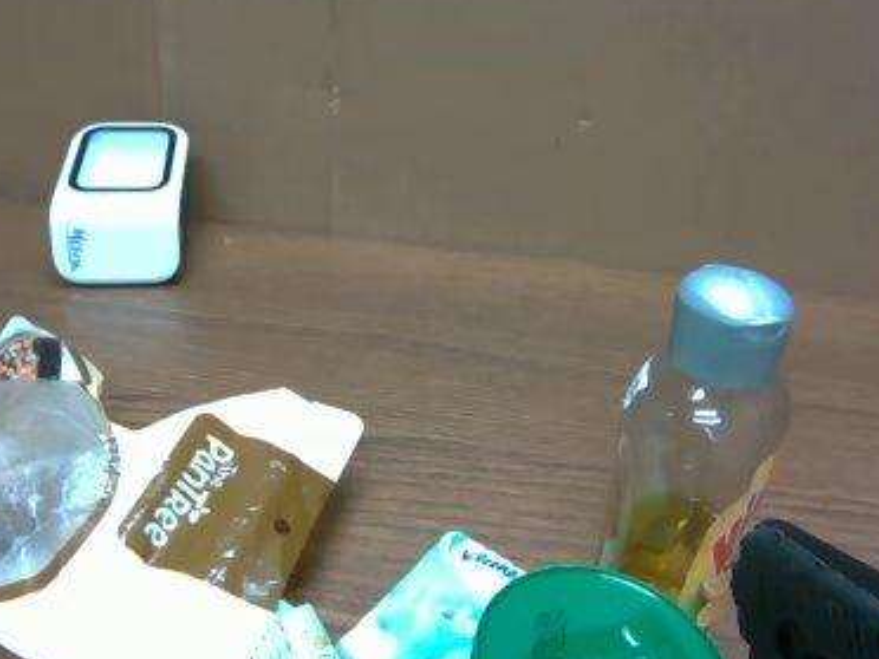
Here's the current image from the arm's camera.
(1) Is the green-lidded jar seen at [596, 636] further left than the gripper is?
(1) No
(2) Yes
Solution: (1)
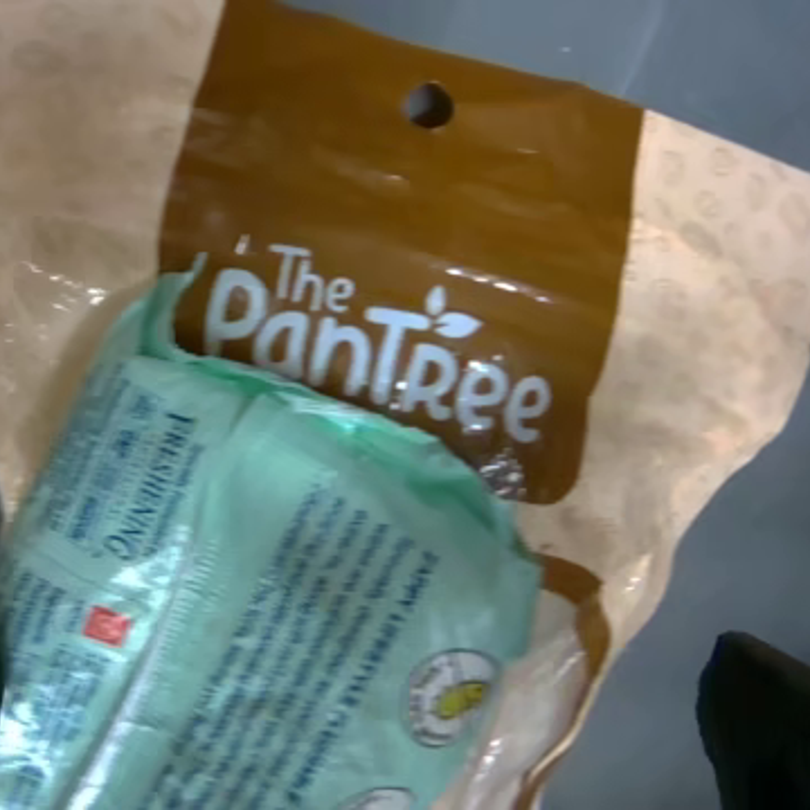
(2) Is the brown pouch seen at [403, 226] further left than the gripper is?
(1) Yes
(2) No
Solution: (2)
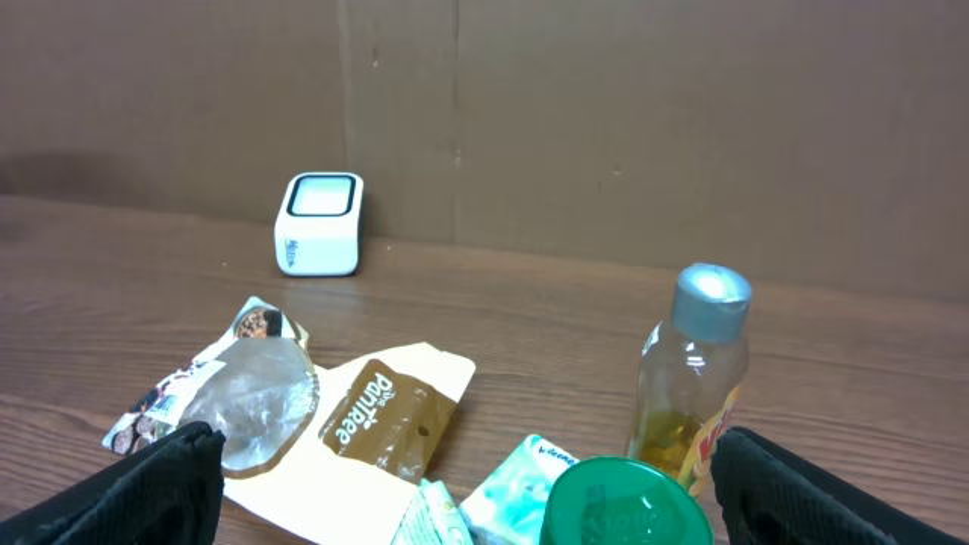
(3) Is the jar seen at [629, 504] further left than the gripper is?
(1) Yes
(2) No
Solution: (2)
